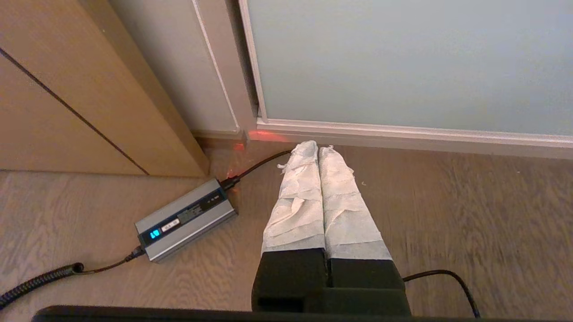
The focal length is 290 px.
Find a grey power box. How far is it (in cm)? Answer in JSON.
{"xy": [202, 209], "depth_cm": 67.2}
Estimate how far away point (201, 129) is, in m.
0.74
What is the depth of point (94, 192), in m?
0.76
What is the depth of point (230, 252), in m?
0.68
